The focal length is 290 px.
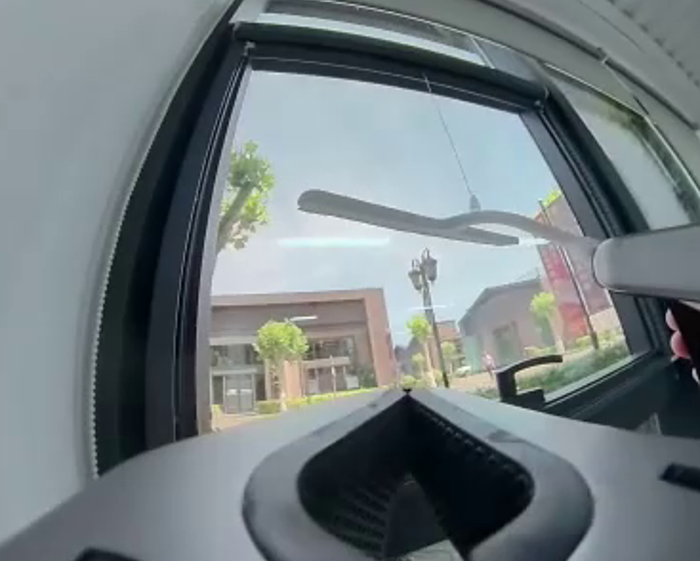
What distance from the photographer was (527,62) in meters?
0.680

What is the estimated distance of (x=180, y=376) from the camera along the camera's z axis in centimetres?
28.0

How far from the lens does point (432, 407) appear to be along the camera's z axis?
0.090 m

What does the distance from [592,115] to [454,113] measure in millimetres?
1413

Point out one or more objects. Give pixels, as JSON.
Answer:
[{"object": "squeegee", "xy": [422, 224]}]

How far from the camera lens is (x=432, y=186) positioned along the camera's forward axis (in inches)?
21.01

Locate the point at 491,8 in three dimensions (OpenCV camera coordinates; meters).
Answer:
(0.555, -1.173, 0.822)

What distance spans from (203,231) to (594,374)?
0.650 meters

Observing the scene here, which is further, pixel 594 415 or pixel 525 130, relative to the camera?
pixel 525 130

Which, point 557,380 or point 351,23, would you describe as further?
point 351,23

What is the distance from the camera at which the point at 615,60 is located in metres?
0.945

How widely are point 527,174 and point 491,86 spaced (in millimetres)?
261

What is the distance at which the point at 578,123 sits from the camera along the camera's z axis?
0.566 meters

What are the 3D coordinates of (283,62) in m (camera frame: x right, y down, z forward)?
(-0.163, -0.463, 0.528)

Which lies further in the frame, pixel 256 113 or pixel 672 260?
pixel 256 113

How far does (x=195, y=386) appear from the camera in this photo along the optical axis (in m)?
0.298

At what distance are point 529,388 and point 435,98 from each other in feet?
2.320

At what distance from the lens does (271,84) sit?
1.848ft
